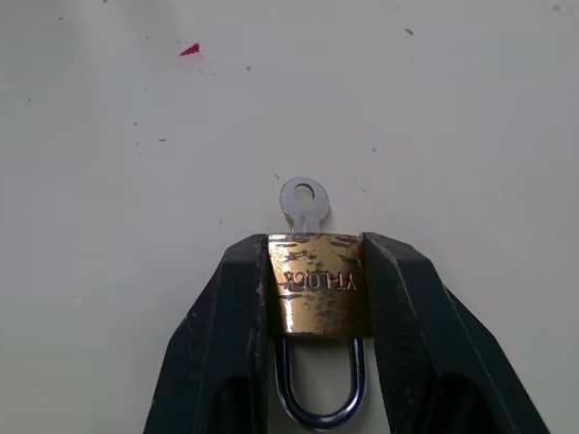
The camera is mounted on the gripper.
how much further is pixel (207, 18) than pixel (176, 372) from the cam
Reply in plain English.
Just about 0.076 m.
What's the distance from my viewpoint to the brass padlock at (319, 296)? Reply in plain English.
I'd estimate 0.092 m.
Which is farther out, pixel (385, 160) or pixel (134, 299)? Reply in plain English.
My answer is pixel (385, 160).
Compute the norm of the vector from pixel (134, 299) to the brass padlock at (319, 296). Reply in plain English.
Just about 0.046 m.
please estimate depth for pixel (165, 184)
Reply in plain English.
About 0.114 m.
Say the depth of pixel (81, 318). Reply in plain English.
0.098 m or so.
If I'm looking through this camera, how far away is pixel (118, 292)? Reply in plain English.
Pixel (118, 292) sits about 0.102 m away.
